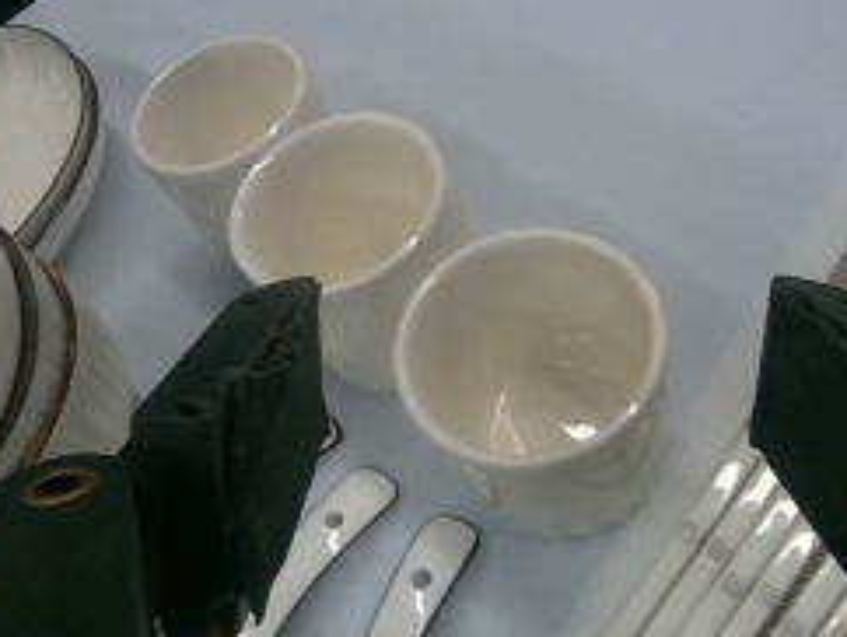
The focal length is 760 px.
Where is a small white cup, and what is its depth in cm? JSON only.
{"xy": [530, 341], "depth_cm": 22.3}
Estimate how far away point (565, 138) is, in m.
0.295
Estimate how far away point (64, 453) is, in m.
0.201
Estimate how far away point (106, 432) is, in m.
0.219
